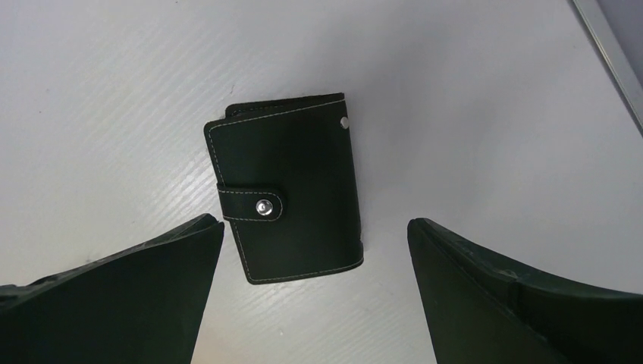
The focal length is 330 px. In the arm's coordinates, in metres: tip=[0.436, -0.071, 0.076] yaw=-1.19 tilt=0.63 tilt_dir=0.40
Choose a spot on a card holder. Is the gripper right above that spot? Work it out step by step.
Card holder: at (285, 182)
Spot straight below the gripper: (315, 192)
Offset right in the image: about -0.018 m
Offset up in the image: about 0.006 m
Image right, in the arm's axes = (cos(yaw), sin(yaw)) = (cos(-1.19), sin(-1.19)) = (0.372, -0.928)
Image up, in the arm's axes = (-sin(yaw), cos(yaw)) = (0.928, 0.372)
Move = offset right * image right + offset up * image up = -0.018 * (0.372, -0.928) + 0.006 * (0.928, 0.372) = (-0.001, 0.019) m
Goal = tip + move = (0.436, -0.071) + (-0.001, 0.019) = (0.435, -0.052) m
Length of the move = sqrt((-0.001)^2 + 0.019^2) = 0.019 m
Lined up (within 0.02 m)? 0.019 < 0.02, so yes
